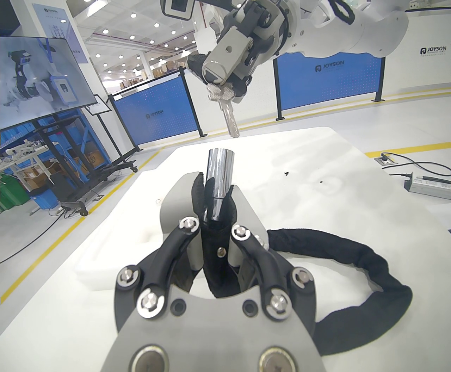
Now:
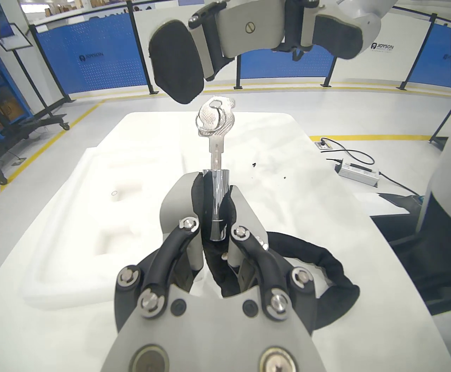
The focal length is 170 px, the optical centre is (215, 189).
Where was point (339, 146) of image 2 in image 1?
[406, 159]
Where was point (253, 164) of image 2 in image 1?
[286, 173]
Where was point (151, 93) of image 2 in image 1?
[201, 136]
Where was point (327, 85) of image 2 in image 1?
[380, 99]
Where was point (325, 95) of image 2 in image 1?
[378, 110]
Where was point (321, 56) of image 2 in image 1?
[369, 72]
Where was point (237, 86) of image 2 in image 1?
[279, 118]
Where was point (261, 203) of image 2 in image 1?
[293, 207]
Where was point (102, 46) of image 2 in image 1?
[162, 105]
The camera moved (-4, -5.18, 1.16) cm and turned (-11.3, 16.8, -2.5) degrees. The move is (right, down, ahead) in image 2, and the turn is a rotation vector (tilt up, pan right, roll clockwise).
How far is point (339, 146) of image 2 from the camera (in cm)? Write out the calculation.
In image 1: (406, 159)
Lens distortion: too large to triangulate
Estimated depth ≈ 150.0 cm
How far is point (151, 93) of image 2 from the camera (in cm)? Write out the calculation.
In image 1: (201, 136)
Lens distortion: small
Corrected for the turn = (201, 136) rotated by (11.3, -16.8, 2.5) degrees = (148, 89)
Disparity in y = 89 − 93 = -4 px, too small to triangulate
Estimated depth ≈ 275.7 cm
